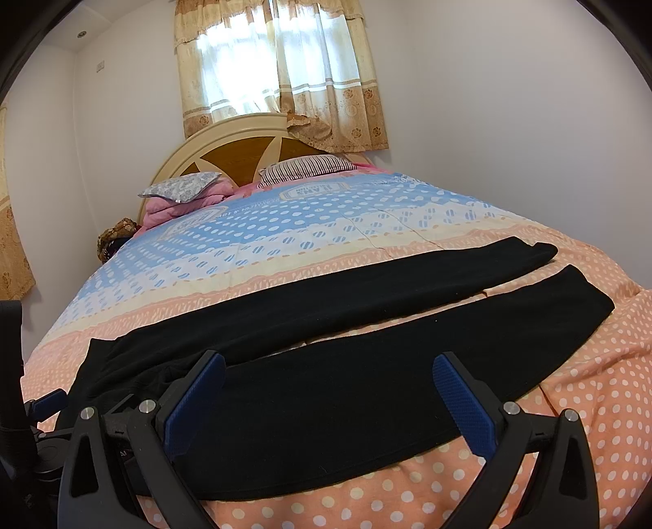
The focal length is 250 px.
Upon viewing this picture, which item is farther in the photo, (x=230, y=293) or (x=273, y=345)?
(x=230, y=293)

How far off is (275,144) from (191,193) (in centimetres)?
76.5

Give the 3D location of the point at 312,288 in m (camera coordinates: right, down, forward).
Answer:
(-0.021, 0.011, 0.335)

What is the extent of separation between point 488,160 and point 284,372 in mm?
1758

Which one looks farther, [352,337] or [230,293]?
[230,293]

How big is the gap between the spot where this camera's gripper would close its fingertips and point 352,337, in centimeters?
10.8

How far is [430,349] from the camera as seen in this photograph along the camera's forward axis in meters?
0.20

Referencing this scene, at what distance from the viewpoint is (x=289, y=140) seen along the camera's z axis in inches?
64.00

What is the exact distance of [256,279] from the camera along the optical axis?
44.6 centimetres

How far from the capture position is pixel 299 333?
247 millimetres

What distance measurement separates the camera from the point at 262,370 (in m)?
0.21

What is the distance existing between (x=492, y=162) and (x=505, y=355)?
1.63 m

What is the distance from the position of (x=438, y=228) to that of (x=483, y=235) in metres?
0.11

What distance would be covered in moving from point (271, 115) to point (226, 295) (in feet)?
5.43

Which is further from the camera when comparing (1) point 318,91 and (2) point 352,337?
(1) point 318,91

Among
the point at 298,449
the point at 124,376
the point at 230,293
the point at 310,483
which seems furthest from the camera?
the point at 230,293

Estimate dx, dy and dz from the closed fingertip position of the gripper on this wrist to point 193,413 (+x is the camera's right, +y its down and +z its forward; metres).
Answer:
(-0.052, 0.013, -0.054)

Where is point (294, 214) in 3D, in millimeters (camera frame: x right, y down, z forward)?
(-109, -206, 765)

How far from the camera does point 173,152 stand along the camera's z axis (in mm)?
1440

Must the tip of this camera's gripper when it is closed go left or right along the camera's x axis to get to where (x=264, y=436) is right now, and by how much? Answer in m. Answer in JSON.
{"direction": "left", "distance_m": 0.048}

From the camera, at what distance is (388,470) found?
0.416 feet

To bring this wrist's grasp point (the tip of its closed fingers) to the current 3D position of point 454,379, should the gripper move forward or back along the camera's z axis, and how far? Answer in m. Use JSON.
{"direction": "back", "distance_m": 0.043}

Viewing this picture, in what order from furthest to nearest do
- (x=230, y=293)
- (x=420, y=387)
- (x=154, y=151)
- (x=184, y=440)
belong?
(x=154, y=151) → (x=230, y=293) → (x=420, y=387) → (x=184, y=440)

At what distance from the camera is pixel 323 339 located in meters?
0.25

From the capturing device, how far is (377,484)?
119 millimetres

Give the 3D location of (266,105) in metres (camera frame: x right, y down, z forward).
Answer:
(-0.462, -1.301, 1.499)

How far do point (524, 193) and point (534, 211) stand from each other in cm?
12.6
